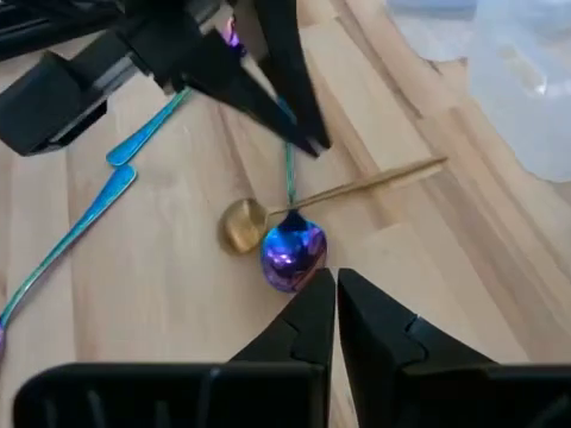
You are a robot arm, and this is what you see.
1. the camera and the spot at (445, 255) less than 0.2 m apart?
Nope
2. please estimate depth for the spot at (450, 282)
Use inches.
9.2 in
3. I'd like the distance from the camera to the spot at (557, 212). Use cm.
24.8 cm
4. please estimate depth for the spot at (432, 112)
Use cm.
30.4 cm
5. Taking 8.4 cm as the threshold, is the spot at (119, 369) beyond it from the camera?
Nope
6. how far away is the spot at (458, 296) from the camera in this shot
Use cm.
22.9 cm
